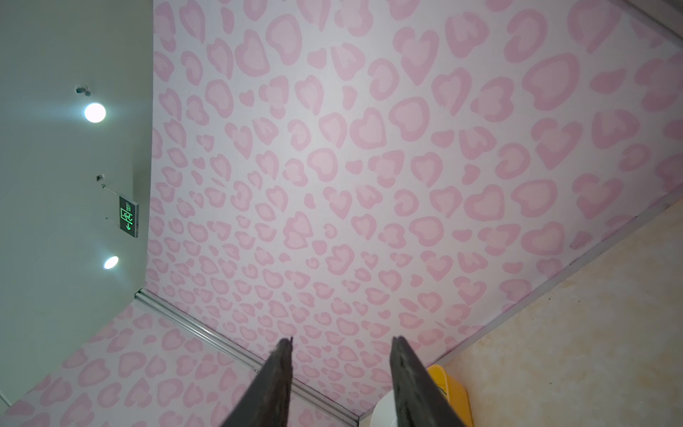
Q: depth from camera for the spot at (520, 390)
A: about 42.2 centimeters
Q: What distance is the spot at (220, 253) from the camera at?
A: about 74.1 centimeters
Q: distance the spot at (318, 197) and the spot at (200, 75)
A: about 34.9 centimeters
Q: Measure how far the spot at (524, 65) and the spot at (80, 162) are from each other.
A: about 228.7 centimeters
